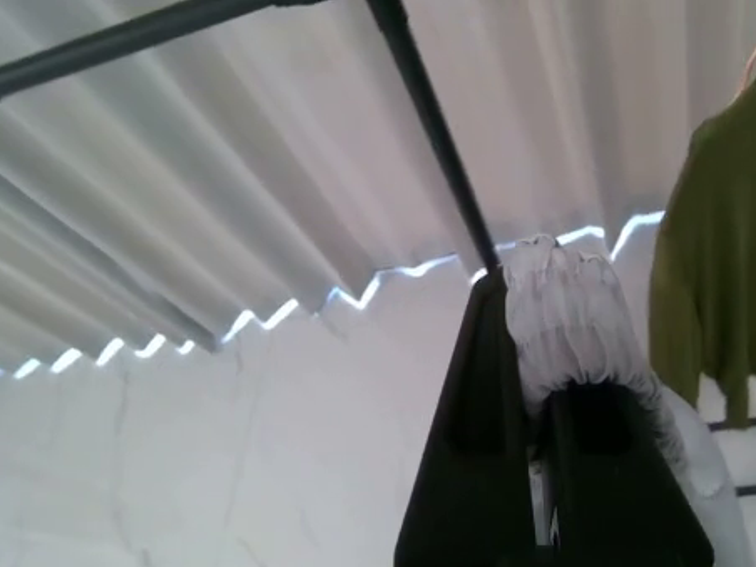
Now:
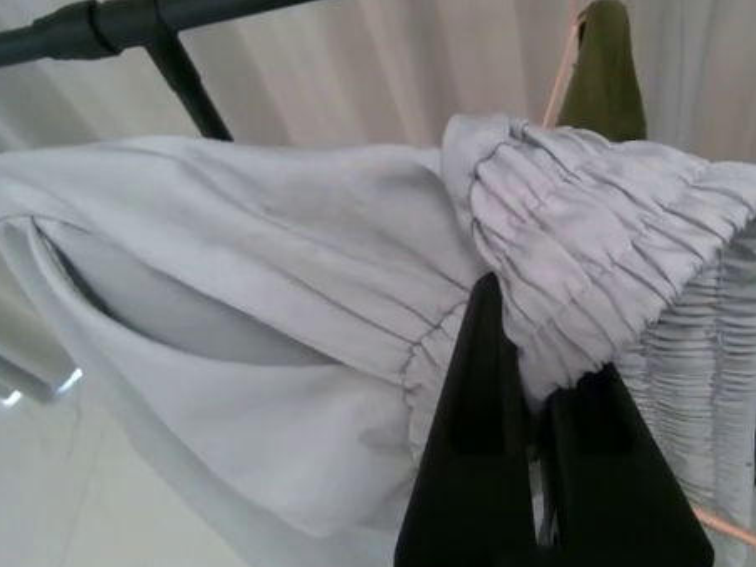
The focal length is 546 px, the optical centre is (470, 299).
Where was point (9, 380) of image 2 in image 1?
[183, 330]
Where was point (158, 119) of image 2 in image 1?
[312, 83]
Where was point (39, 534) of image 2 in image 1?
[214, 467]
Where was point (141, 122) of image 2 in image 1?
[297, 87]
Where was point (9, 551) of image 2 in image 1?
[191, 478]
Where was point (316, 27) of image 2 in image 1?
out of view
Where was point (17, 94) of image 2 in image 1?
[194, 66]
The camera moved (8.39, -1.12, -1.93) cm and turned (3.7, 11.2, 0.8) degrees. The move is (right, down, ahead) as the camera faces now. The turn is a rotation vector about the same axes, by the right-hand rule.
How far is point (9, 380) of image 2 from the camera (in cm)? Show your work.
Match in image 1: (183, 330)
Lens distortion: too large to triangulate
Depth by eye ≈ 153.6 cm
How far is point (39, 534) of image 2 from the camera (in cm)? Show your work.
Match in image 1: (214, 467)
Lens distortion: too large to triangulate
Depth by eye ≈ 137.9 cm
